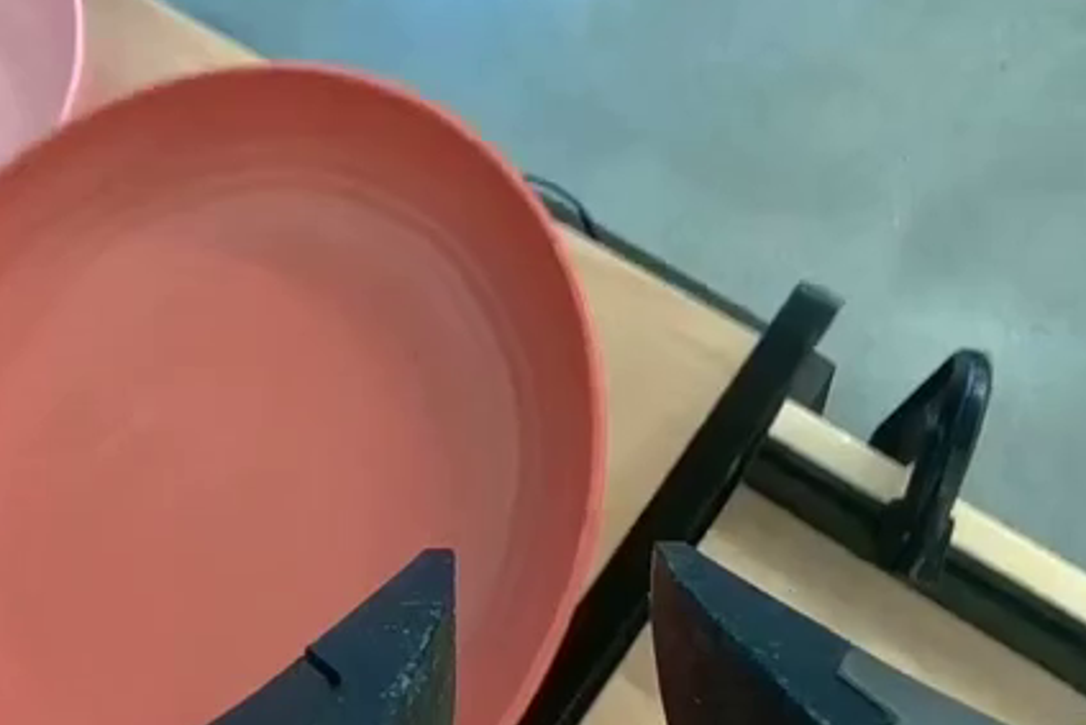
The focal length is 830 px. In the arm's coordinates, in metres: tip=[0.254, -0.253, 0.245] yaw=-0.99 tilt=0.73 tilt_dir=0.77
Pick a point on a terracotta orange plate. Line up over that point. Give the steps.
Terracotta orange plate: at (195, 439)
Going straight down, the gripper lands at: (575, 627)
Error right in the picture ≈ -0.094 m
Error up in the picture ≈ 0.052 m
Picture right, in the arm's axes = (cos(yaw), sin(yaw)) = (cos(-0.99), sin(-0.99)) = (0.549, -0.836)
Picture up, in the arm's axes = (-sin(yaw), cos(yaw)) = (0.836, 0.549)
Move = error right * picture right + error up * picture up = -0.094 * (0.549, -0.836) + 0.052 * (0.836, 0.549) = (-0.008, 0.107) m
Goal = tip + move = (0.254, -0.253) + (-0.008, 0.107) = (0.246, -0.146) m
Length of the move = sqrt((-0.008)^2 + 0.107^2) = 0.107 m
Already lined up (within 0.02 m)? 0.107 >= 0.02, so no
